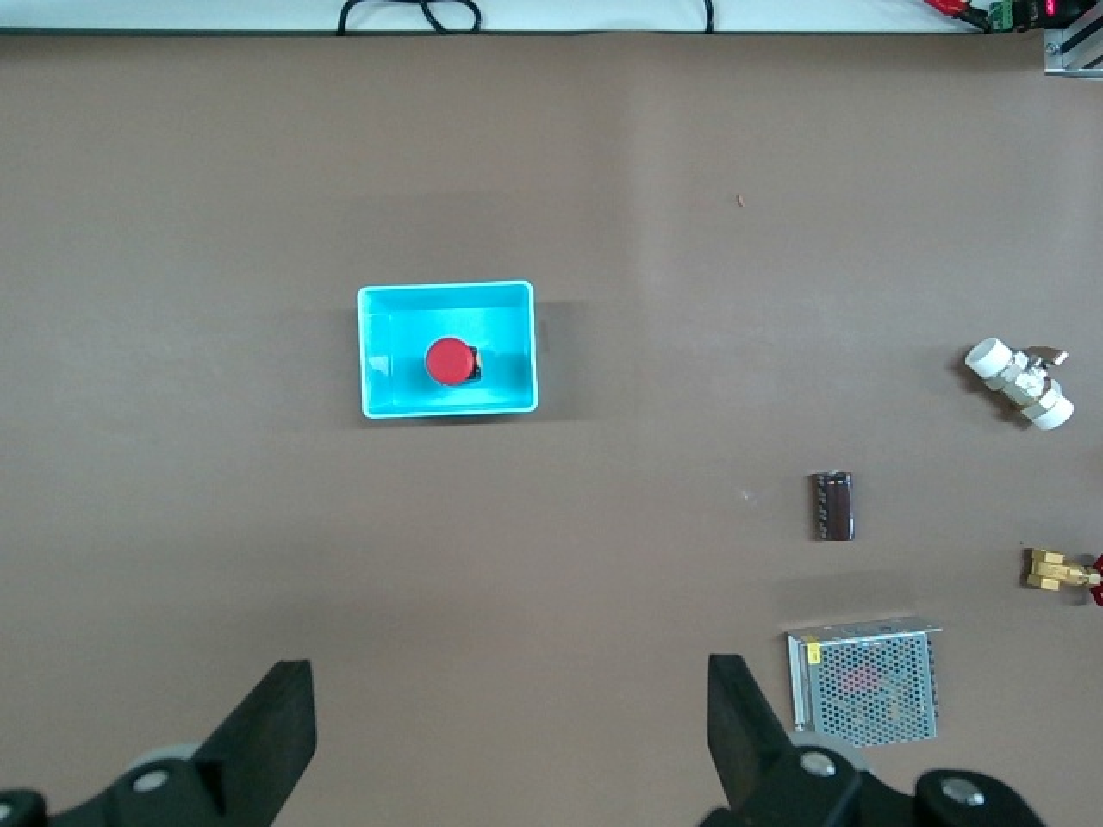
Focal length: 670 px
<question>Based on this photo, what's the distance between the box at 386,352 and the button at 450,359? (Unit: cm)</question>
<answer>9.9 cm</answer>
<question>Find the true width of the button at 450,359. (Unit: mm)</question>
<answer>42 mm</answer>
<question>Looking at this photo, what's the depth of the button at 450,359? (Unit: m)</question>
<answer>0.542 m</answer>
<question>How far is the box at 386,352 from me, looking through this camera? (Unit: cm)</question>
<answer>61.2 cm</answer>
